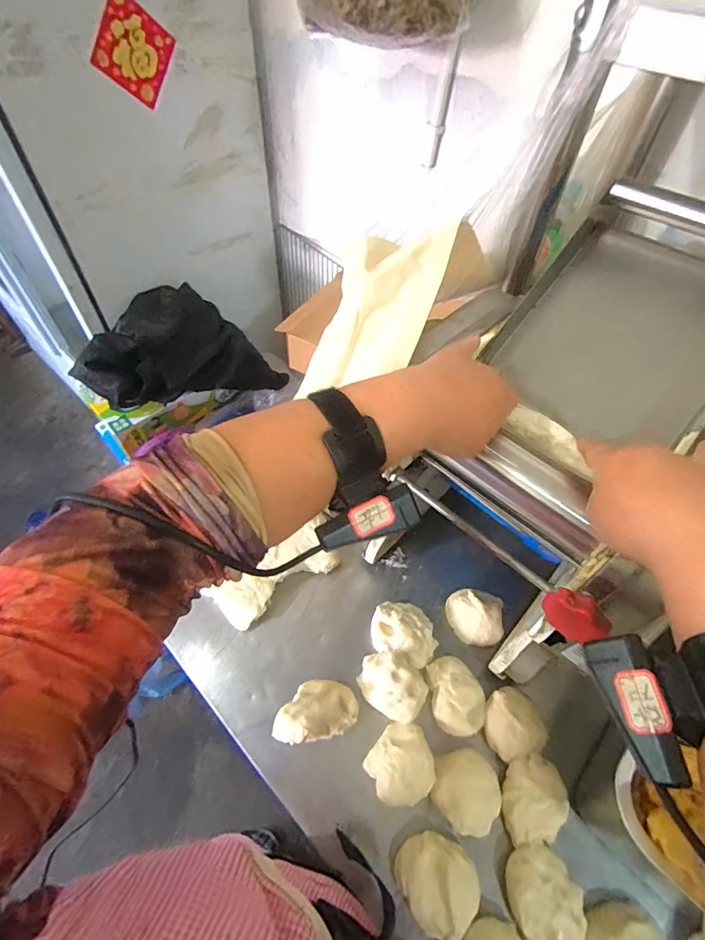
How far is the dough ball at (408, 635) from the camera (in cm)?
59.4
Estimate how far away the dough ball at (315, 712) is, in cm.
53.6
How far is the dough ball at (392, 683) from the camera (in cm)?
55.4
